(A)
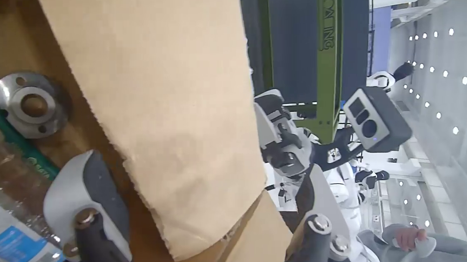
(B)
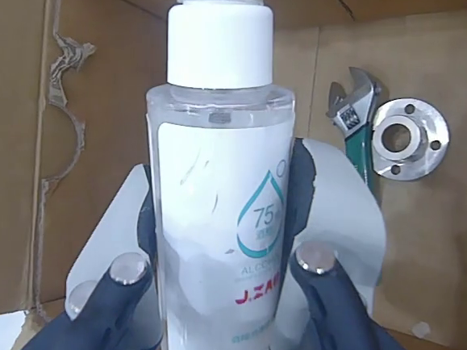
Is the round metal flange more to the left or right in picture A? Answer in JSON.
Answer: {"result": "left"}
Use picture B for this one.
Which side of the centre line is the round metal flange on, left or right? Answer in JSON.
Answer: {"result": "right"}
